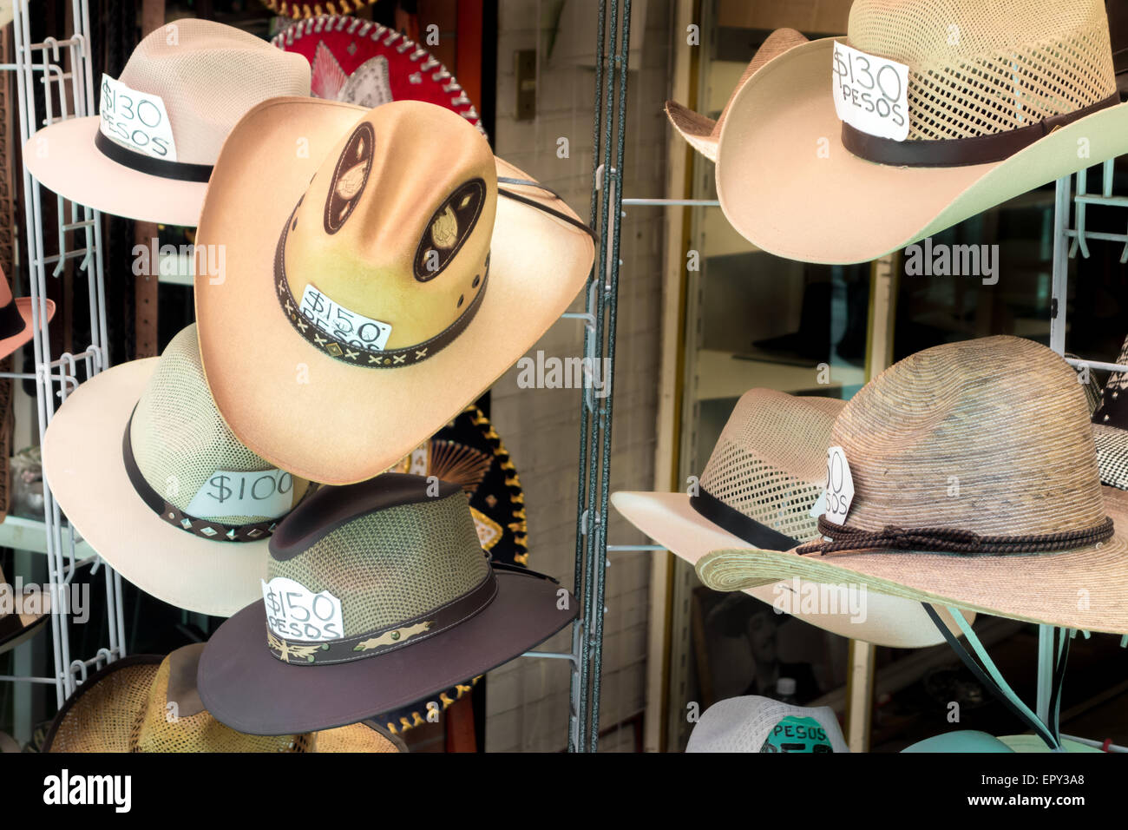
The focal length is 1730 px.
the hat crown near 973,443, width
Round it. Answer: About 0.2 metres
The price tag near 244,495, length end to end? Round it. Answer: About 0.1 metres
Let's figure out how wide the cowboy hat near 371,278 is. Round it. Answer: About 0.3 metres
What's the z-distance of the hat crown near 973,443 from the camera? Round it. Answer: About 1.2 metres
Please identify which of the cowboy hat near 371,278 and the price tag near 244,495 is nearest the camera. Answer: The cowboy hat
